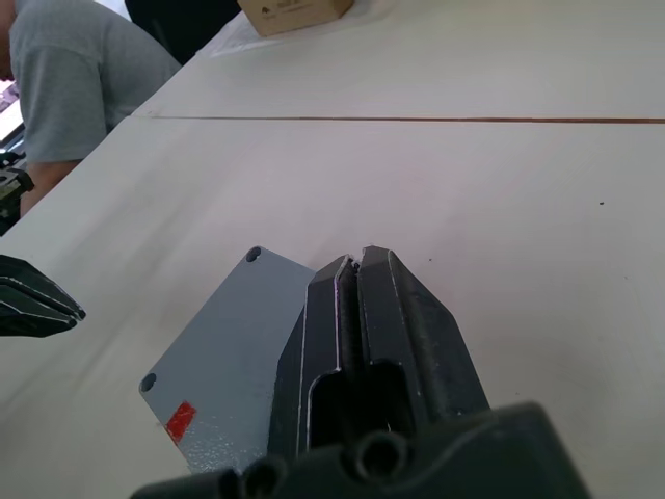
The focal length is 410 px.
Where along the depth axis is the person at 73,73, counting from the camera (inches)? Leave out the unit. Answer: 30.2
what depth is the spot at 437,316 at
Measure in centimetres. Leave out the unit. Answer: 7.0
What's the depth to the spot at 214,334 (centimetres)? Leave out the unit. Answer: 13.0
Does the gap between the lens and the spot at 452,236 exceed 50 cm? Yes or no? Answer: no
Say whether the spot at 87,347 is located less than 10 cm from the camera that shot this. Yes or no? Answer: no
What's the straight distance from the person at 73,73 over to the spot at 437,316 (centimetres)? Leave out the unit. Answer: 93.1
